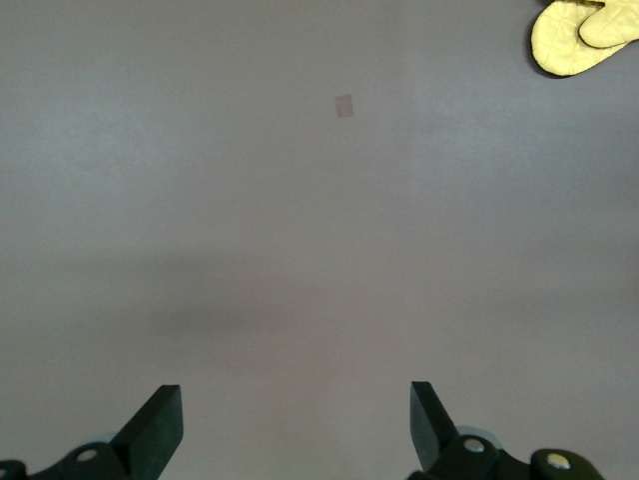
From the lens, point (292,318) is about 0.60m away.
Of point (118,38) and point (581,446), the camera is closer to point (118,38).
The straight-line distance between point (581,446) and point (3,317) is 0.95m.
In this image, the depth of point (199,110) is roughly 0.55m.
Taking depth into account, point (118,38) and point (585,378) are 0.87m apart.
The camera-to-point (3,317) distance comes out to 0.61m.
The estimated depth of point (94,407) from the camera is 0.63m.
